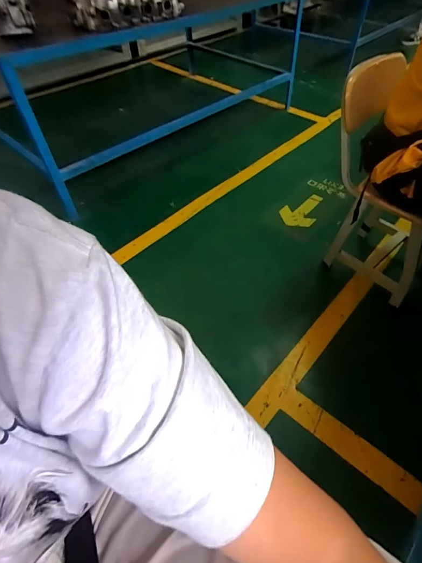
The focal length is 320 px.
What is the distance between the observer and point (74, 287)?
16.7cm

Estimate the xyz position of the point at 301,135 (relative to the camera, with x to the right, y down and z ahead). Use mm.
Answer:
(651, -1044, 2261)

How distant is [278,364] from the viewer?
114.6 centimetres

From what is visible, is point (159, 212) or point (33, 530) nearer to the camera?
point (33, 530)

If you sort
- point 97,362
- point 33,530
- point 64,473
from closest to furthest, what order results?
1. point 97,362
2. point 33,530
3. point 64,473

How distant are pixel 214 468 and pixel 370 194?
1.09 meters

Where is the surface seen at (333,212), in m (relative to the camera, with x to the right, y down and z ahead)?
(0.654, -0.371, 1.681)

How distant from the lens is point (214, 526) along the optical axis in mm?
181

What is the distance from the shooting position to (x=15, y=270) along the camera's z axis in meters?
0.16

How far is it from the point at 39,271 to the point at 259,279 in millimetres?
1296

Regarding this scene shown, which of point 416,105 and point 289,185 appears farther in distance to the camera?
point 289,185

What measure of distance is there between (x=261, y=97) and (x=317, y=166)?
3.117 feet

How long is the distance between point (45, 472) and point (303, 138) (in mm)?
2440

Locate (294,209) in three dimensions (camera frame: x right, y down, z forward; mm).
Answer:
(452, -390, 1705)

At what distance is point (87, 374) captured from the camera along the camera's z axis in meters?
0.17

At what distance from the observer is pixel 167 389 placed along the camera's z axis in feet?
0.60

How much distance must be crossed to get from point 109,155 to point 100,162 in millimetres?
60

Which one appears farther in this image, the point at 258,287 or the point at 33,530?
the point at 258,287

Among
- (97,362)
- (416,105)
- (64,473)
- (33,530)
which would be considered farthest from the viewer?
(416,105)

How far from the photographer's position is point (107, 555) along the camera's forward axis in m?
0.35

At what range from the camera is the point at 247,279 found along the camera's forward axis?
4.698 ft

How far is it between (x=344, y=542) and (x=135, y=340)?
177 mm

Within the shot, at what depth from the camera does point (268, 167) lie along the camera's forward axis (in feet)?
6.53
